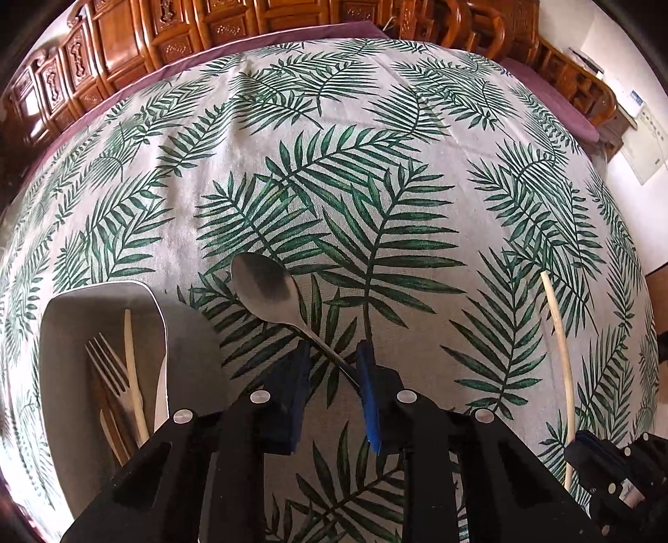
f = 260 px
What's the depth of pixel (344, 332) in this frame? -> 131 millimeters.
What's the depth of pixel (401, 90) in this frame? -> 206 millimeters.
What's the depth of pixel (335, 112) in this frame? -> 190 millimeters.
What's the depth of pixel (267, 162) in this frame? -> 169 millimeters.
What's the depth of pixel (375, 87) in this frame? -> 208 millimeters.
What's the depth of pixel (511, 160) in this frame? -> 178 millimeters.
